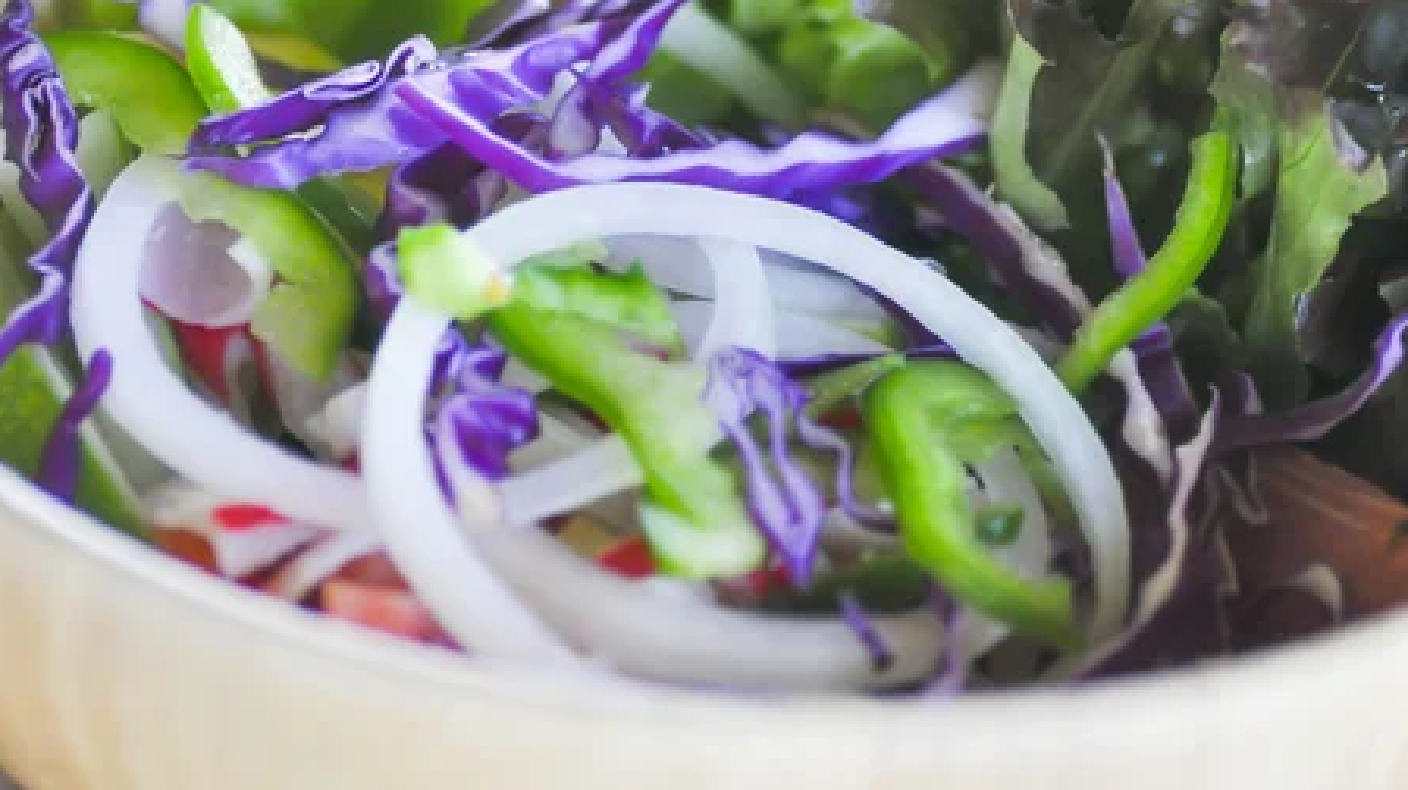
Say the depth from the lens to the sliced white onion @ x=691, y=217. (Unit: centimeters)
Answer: About 26.5 cm from the camera.
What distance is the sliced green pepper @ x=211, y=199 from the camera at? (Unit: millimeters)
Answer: Roughly 267 mm.
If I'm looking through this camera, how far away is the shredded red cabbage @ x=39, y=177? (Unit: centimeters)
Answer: Estimated at 26.8 cm.
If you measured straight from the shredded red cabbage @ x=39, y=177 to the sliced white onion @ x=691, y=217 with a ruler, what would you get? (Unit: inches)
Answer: It's about 2.4 in.
